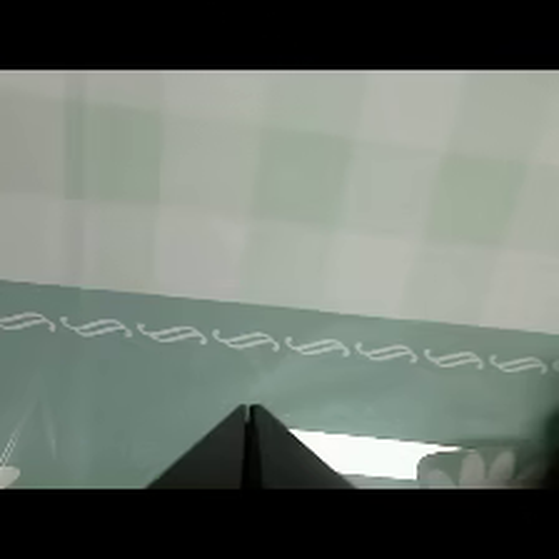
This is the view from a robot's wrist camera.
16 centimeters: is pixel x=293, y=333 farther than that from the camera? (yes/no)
yes
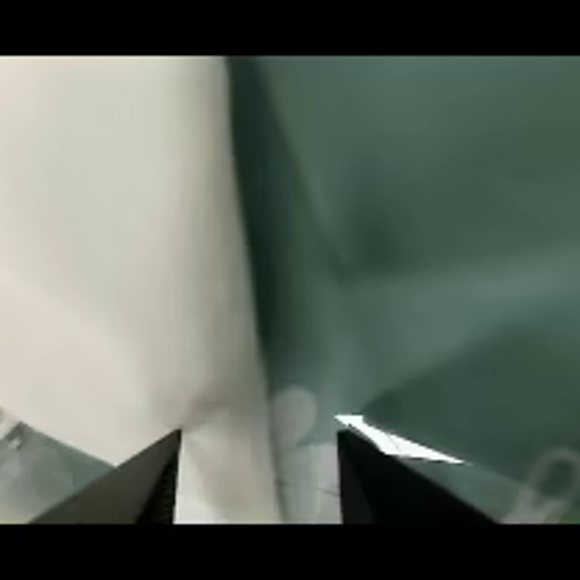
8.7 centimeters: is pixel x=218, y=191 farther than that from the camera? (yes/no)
yes
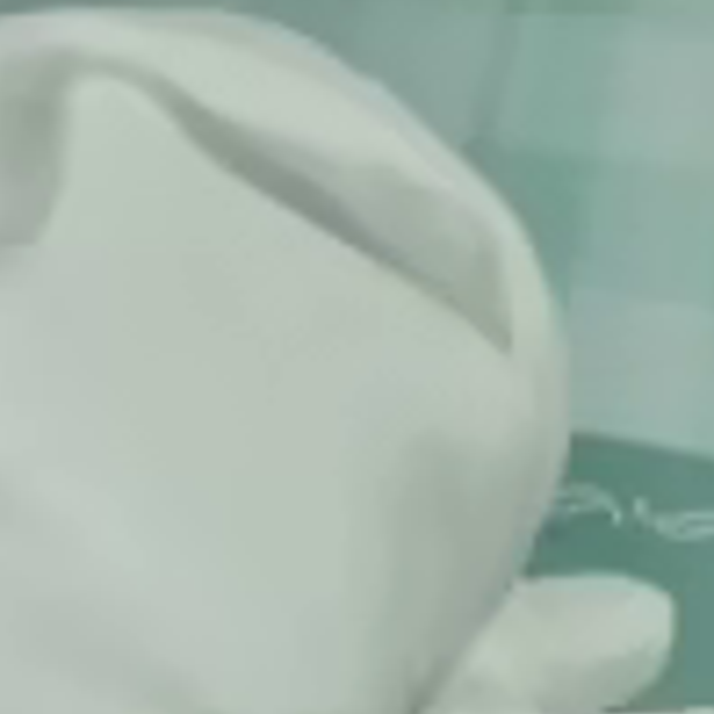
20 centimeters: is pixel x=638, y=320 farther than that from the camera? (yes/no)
yes
